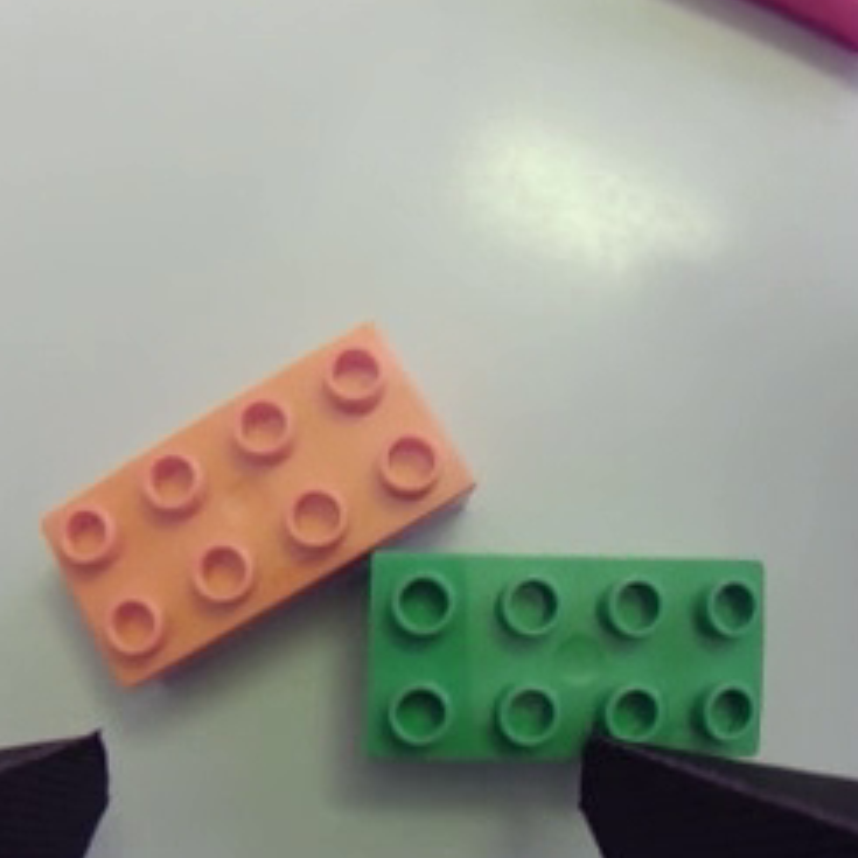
Compared with the orange two-by-four brick at column 316, row 464, which side edge of the frame is the green brick at column 534, row 649 farther from, left or right? Return JSON.
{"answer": "left"}

If the photo is revealed on screen with an upward wipe, which of the green brick at column 534, row 649 or the orange two-by-four brick at column 316, row 464 shows up first? Return JSON.
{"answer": "the green brick"}

To swap the places of the orange two-by-four brick at column 316, row 464 and the green brick at column 534, row 649, which way in the image must the orange two-by-four brick at column 316, row 464 move, left or right? Return JSON.
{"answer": "right"}

